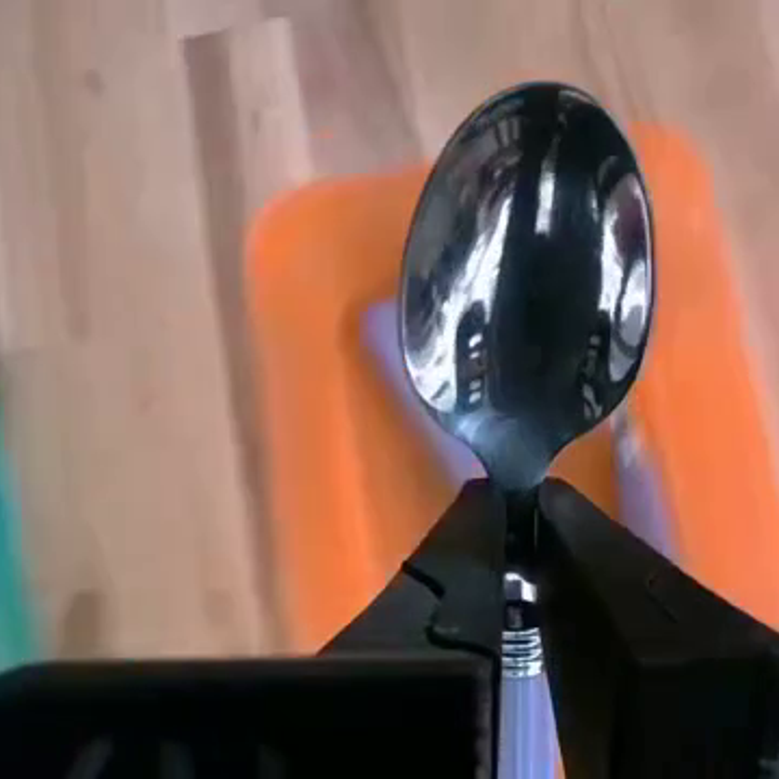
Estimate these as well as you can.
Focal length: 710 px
Along its longest axis, the spoon at column 526, row 295 measures 64 millimetres.
A grasp on the spoon at column 526, row 295 requires a jaw opening of about 35 millimetres.
The spoon at column 526, row 295 lies at roughly 96 millimetres from the camera.
